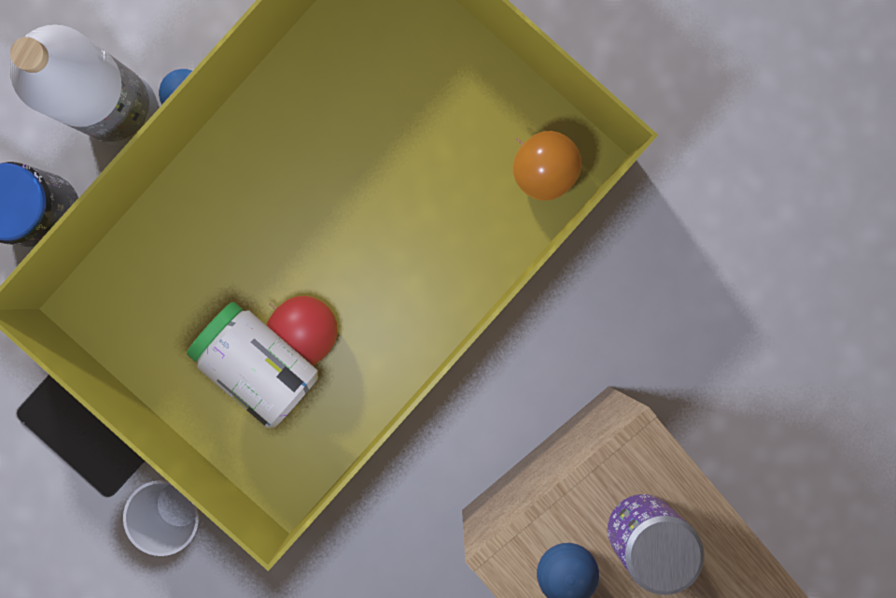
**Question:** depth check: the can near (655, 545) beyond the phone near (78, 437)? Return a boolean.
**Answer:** False

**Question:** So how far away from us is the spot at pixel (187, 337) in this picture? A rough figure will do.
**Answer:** 1.4 m.

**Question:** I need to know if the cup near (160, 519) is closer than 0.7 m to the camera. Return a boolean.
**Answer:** False

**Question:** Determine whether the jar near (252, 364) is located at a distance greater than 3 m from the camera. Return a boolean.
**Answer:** False

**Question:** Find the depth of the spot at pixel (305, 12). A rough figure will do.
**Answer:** 1.4 m.

